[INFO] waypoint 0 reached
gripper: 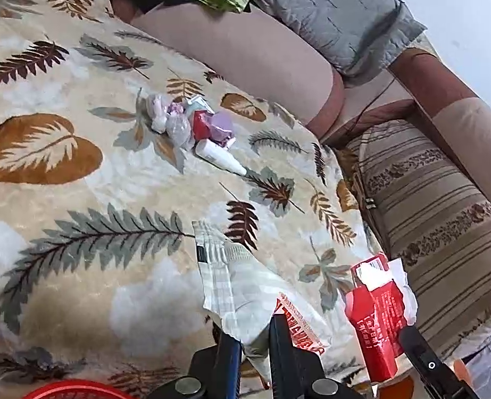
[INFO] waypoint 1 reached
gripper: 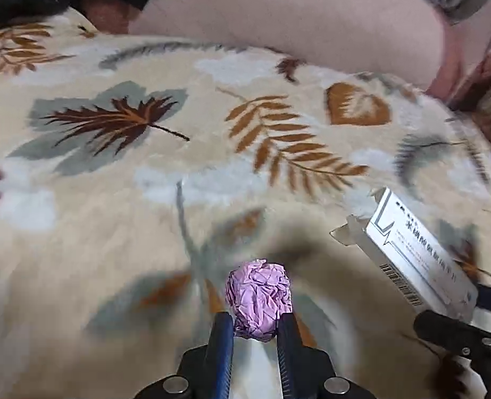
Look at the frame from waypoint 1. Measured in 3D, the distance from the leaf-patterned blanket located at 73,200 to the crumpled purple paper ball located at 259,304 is 0.159 m.
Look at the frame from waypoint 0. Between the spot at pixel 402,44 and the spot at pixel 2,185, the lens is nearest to the spot at pixel 2,185.
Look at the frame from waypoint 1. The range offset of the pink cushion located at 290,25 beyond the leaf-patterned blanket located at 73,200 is 0.280 m.
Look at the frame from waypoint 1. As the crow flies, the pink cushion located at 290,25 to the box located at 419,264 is 0.457 m.
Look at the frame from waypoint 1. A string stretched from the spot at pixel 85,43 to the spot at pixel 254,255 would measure 0.361 m.
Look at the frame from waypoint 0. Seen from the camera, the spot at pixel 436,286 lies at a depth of 0.637 m.
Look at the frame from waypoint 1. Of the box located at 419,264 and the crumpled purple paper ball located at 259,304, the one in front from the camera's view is the crumpled purple paper ball.
